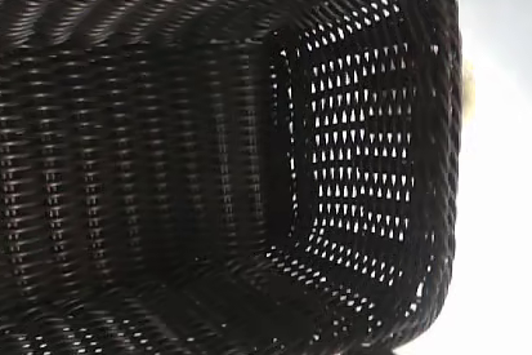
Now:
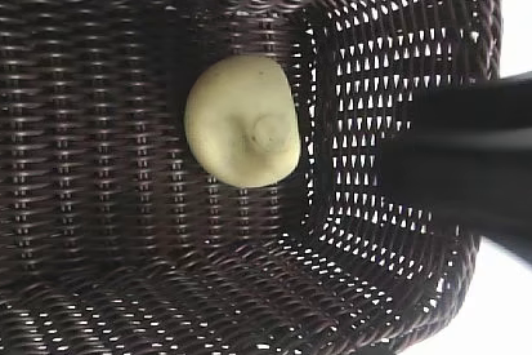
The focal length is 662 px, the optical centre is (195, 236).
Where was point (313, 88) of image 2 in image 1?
[290, 106]
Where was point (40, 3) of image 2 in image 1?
[22, 48]
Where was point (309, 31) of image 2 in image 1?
[282, 53]
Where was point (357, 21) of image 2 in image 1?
[325, 41]
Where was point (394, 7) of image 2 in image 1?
[358, 26]
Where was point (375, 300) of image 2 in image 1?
[358, 307]
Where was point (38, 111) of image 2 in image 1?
[26, 148]
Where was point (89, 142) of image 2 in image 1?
[76, 173]
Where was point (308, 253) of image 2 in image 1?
[294, 264]
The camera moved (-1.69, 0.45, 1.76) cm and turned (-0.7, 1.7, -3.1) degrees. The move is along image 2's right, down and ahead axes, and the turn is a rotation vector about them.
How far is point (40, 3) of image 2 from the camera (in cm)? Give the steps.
Match in image 1: (22, 48)
Lens distortion: small
With the camera's turn undone = (22, 48) rotated by (0.7, -1.7, 3.1) degrees = (11, 28)
Disparity in x = 11 - 40 = -29 px
Pixels from centre = 11 - 195 = -184 px
Depth = (focal length · move right - pixels from centre · move ahead) / disparity = (662 · (-1.69) - (-184) · 1.76) / (-29) = (-1118.78 - (-323.84)) / (-29) = -794.94 / (-29) = 27.4 cm
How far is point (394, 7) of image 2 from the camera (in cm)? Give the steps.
Match in image 1: (358, 26)
Lens distortion: small
With the camera's turn undone = (358, 26) rotated by (0.7, -1.7, 3.1) degrees = (349, 27)
Disparity in x = 349 - 394 = -45 px
Pixels from centre = 349 - 195 = 154 px
Depth = (focal length · move right - pixels from centre · move ahead) / disparity = (662 · (-1.69) - 154 · 1.76) / (-45) = (-1118.78 - 271.04) / (-45) = -1389.82 / (-45) = 30.9 cm
